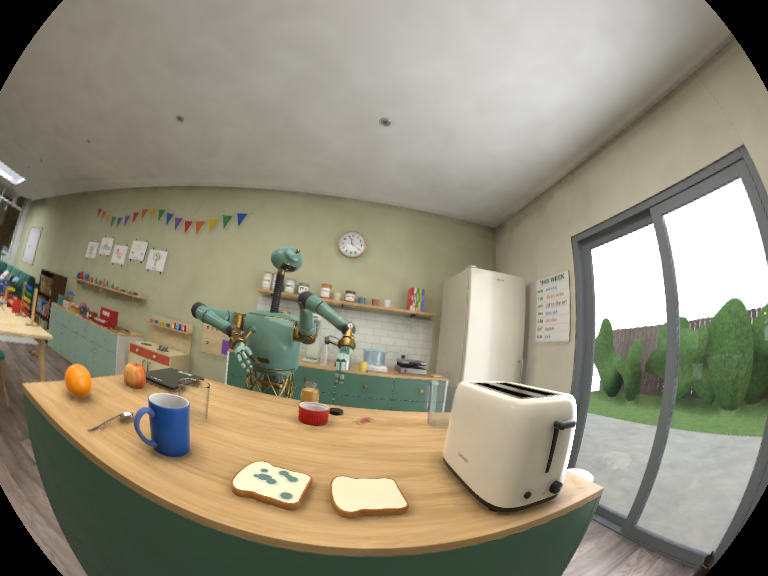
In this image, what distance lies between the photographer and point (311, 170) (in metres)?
2.304

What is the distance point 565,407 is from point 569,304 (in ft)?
5.803

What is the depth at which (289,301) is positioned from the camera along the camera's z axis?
248.7 centimetres

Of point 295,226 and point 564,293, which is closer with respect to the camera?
point 564,293

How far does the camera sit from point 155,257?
2.293 meters

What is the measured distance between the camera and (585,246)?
1.611 metres

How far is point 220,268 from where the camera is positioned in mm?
2434

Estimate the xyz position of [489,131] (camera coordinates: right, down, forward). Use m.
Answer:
(0.763, -1.132, 1.538)

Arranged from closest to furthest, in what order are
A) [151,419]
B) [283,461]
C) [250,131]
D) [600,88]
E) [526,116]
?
[151,419]
[283,461]
[600,88]
[526,116]
[250,131]

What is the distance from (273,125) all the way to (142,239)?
95.96 inches

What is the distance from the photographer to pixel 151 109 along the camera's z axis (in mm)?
1195

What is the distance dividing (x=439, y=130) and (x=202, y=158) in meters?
2.341

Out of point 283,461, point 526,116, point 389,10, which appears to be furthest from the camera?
point 526,116

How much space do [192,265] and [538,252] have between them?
362.6 centimetres

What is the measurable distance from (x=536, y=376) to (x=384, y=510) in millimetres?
2138

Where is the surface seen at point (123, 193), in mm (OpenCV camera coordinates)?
(-3960, -1437, 2330)

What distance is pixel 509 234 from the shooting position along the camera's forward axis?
2.671 m

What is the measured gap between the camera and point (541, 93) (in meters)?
1.077

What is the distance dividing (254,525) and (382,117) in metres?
2.053

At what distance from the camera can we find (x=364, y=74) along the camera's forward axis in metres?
1.211

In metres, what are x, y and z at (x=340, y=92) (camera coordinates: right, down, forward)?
(-0.288, -1.293, 1.365)

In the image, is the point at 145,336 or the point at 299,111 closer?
the point at 299,111

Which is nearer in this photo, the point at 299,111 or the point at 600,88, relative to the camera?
the point at 600,88
